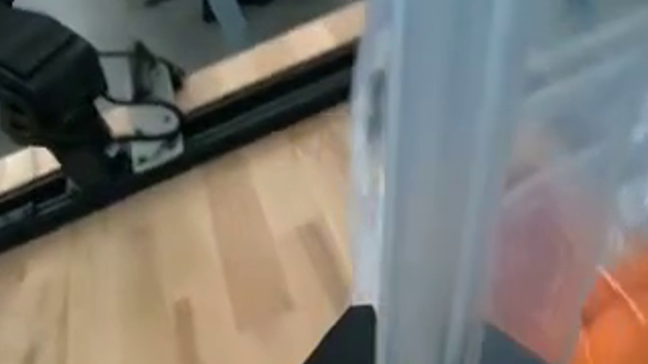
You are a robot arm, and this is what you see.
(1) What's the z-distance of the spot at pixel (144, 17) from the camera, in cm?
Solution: Depth: 304.6 cm.
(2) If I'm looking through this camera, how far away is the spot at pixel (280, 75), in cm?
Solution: Somewhere near 66.4 cm.
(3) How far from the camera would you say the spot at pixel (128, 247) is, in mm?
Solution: Looks like 561 mm.
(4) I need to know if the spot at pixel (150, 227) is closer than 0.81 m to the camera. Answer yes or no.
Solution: yes
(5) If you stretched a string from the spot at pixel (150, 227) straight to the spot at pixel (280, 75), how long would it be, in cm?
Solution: It's about 20.1 cm.
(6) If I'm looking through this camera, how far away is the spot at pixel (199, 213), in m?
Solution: It's 0.566 m away.
